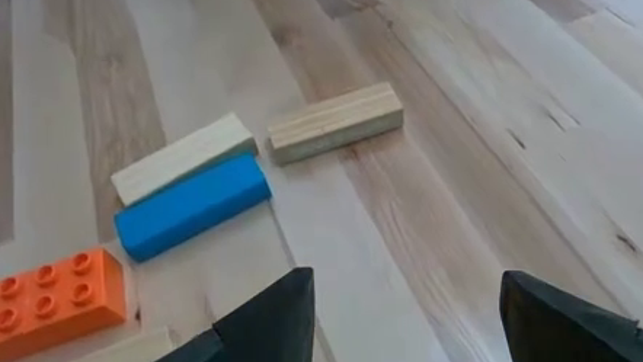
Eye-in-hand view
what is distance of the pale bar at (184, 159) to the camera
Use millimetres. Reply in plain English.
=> I'd say 263 mm.
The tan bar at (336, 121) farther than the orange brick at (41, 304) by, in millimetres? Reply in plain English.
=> 47 mm more distance.
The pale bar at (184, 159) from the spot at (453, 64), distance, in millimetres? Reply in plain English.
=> 172 mm
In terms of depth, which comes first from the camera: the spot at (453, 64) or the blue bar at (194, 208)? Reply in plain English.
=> The closer one is the blue bar at (194, 208).
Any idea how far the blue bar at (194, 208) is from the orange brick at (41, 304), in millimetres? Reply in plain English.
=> 76 mm or so.
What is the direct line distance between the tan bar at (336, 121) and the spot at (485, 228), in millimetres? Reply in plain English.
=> About 98 mm, straight-line.
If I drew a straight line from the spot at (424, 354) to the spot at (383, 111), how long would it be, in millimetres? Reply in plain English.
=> It's about 131 mm.
